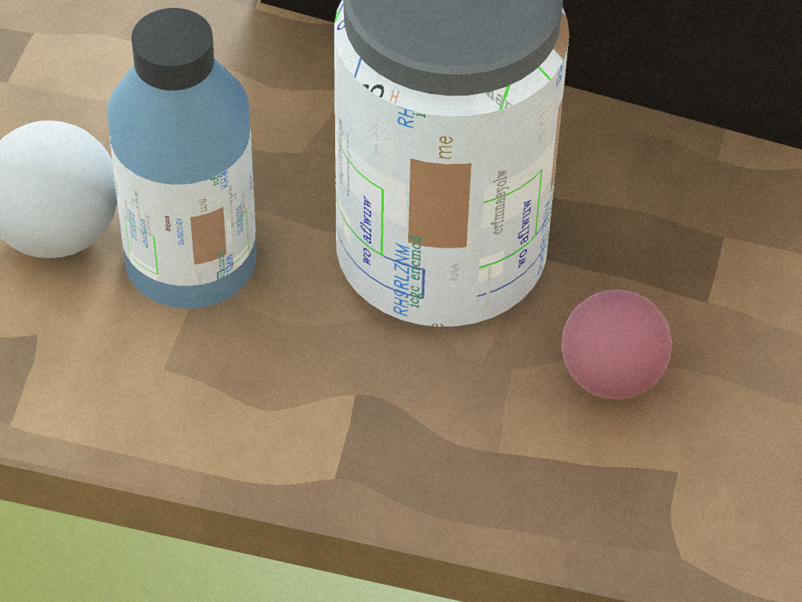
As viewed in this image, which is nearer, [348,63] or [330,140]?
[348,63]

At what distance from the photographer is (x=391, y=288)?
94.1 cm

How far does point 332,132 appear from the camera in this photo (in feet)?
3.356

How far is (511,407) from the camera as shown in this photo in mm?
935

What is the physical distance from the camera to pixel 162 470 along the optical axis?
914 mm

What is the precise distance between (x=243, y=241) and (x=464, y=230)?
0.098 metres

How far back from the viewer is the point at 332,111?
1030mm

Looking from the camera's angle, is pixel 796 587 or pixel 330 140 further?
pixel 330 140

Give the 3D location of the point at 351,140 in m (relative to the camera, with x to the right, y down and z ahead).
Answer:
(-0.019, -0.060, 0.895)

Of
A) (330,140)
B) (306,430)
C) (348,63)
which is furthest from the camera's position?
(330,140)

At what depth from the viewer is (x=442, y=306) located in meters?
0.941

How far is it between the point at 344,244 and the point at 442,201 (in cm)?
7.4

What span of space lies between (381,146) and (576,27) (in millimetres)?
168

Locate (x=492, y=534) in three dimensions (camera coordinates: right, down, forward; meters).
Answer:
(0.034, 0.088, 0.898)

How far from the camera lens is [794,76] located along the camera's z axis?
3.248 feet

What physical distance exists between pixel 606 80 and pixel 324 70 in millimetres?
124

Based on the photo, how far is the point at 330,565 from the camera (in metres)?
0.915
